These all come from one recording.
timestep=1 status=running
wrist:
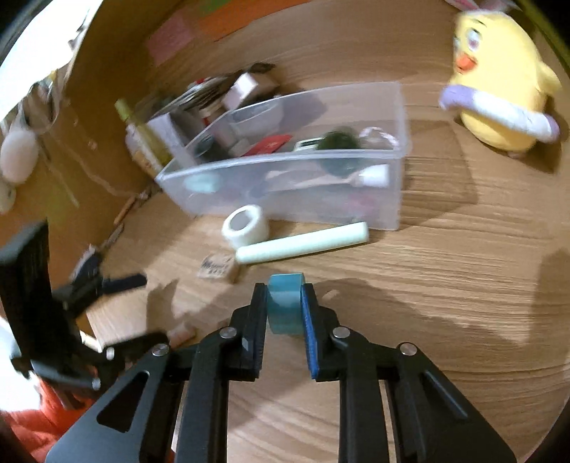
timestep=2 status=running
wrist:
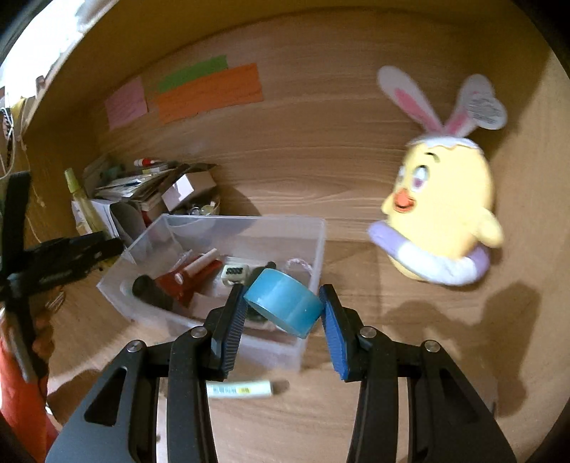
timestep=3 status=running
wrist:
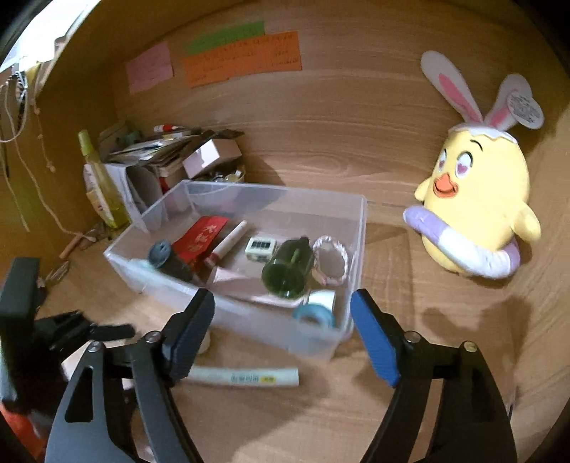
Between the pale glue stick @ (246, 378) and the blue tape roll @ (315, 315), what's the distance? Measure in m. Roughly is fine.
0.08 m

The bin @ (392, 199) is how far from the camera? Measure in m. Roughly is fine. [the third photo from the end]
0.13 m

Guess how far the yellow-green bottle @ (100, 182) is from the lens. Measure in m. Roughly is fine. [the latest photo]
0.28 m

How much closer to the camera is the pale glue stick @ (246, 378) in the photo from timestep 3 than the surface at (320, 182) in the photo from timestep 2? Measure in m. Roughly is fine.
0.19 m

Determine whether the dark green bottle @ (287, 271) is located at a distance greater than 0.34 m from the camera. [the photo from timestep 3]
No

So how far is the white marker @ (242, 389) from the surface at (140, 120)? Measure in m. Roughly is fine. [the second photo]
0.49 m

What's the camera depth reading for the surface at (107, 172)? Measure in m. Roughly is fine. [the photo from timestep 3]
0.28 m

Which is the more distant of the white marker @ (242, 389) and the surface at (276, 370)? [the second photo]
The surface at (276, 370)

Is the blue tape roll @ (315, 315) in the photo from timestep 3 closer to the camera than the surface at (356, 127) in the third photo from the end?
Yes

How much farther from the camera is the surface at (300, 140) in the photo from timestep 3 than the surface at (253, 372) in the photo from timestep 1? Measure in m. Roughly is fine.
0.26 m

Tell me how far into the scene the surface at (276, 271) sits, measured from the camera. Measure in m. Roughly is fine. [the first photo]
0.18 m

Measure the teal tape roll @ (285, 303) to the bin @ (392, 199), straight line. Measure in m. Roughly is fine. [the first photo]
0.10 m

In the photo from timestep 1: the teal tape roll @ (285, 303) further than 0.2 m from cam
No

